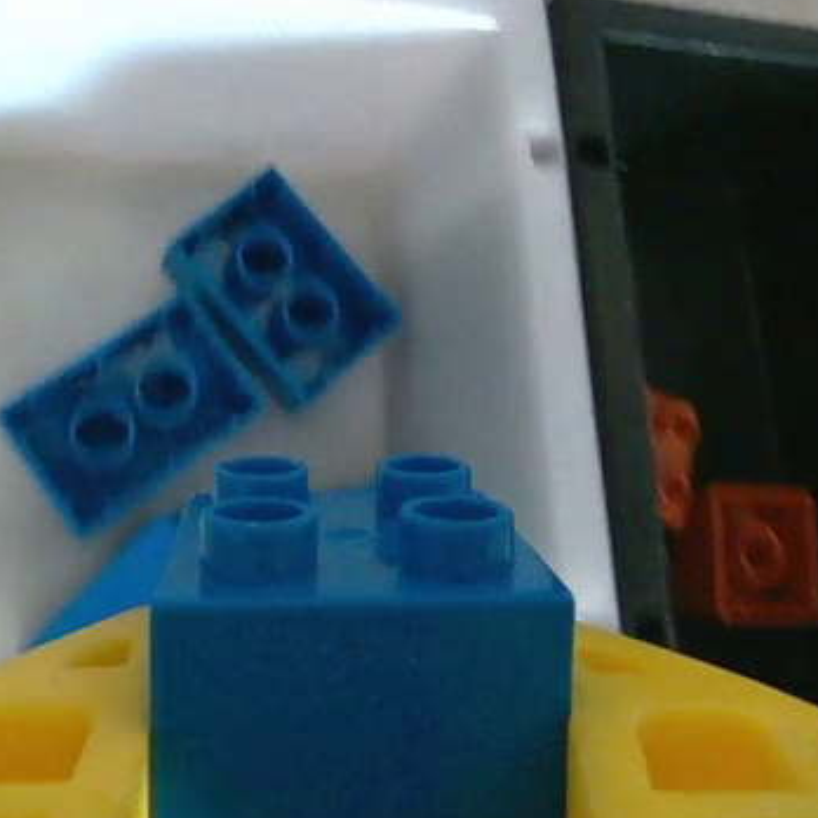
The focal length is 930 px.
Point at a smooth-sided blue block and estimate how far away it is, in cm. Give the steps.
Position in the image: (294, 302)
Edge pixels: (214, 212), (350, 368)
Apparent span = sqrt((350 - 214)**2 + (368 - 212)**2) = 207 px
Actual span ~ 4.7 cm
Distance = focal length * actual span / apparent span = 930 * 4.7 / 207 = 21.1 cm
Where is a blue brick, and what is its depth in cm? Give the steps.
Position in the image: (360, 649)
Edge pixels: (151, 671), (570, 671)
Apparent span = 570 - 151 = 419 px
Actual span ~ 3.0 cm
Distance = focal length * actual span / apparent span = 930 * 3.0 / 419 = 6.7 cm
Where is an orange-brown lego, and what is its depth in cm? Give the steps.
Position in the image: (748, 567)
Edge pixels: (748, 485), (748, 624)
Apparent span = 624 - 485 = 139 px
Actual span ~ 3.5 cm
Distance = focal length * actual span / apparent span = 930 * 3.5 / 139 = 23.4 cm
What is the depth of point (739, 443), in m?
0.266
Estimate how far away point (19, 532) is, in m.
0.205
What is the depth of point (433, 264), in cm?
21.1
